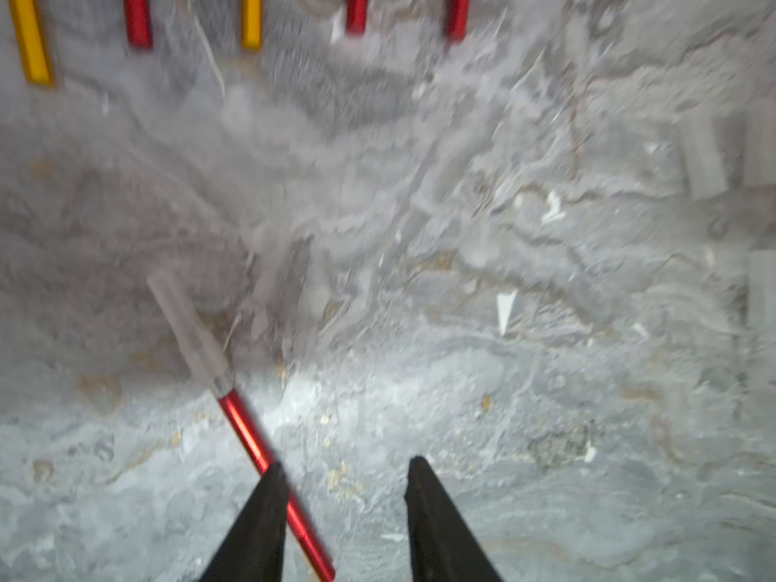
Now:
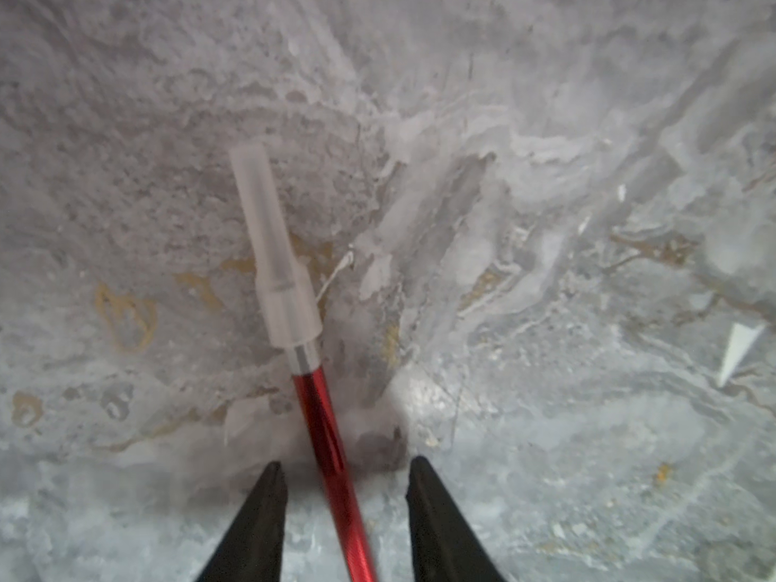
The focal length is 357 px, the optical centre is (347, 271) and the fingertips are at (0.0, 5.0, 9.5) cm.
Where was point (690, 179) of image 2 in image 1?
[437, 218]
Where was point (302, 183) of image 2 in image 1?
[198, 280]
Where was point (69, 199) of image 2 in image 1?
[51, 327]
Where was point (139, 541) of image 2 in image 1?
[138, 544]
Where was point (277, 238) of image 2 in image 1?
[186, 318]
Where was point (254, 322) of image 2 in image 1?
[186, 373]
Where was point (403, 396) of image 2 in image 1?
[297, 395]
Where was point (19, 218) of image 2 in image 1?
[21, 346]
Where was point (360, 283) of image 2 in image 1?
[250, 331]
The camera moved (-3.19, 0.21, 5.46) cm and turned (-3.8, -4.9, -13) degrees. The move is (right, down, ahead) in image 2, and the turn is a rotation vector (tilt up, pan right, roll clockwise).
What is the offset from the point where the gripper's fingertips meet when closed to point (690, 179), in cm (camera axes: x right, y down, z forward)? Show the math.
In image 1: (437, 218)
Lens distortion: small
Corrected for the turn = (437, 218) rotated by (3.8, 4.9, 13) degrees = (484, 218)
Shift in x = 484 - 690 = -206 px
Pixels from centre = 484 - 347 = 137 px
Depth = (focal length * move right - pixels from centre * move ahead) / shift = (357 * (-3.19) - 137 * 5.46) / (-206) = (-1138.83 - 748.02) / (-206) = -1886.85 / (-206) = 9.2 cm
Right of the camera ≈ 8.9 cm
Down from the camera ≈ -2.2 cm
Offset = (right, down, depth) - fingertips = (8.9, -2.2, 9.2) - (0.0, 5.0, 9.5) = (8.9, -7.2, -0.3) cm
Would the fingertips close on that exact spot? no
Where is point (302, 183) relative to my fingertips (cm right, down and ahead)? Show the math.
In image 1: (198, 280)
Lens distortion: small
Corrected for the turn = (198, 280) rotated by (3.8, 4.9, 13) degrees = (236, 227)
Shift in x = 236 - 302 = -66 px
Pixels from centre = 236 - 347 = -111 px
Depth = (focal length * move right - pixels from centre * move ahead) / shift = (357 * (-3.19) - (-111) * 5.46) / (-66) = (-1138.83 - (-606.06)) / (-66) = -532.77 / (-66) = 8.1 cm
Right of the camera = (x - centre x) * depth / focal length = (302 - 347) * 8.1 / 357 = -1.0 cm
Down from the camera = (y - centre y) * depth / focal length = (183 - 271) * 8.1 / 357 = -2.0 cm
Offset = (right, down, depth) - fingertips = (-1.0, -2.0, 8.1) - (0.0, 5.0, 9.5) = (-1.0, -7.0, -1.4) cm
Would the fingertips close on that exact spot? no
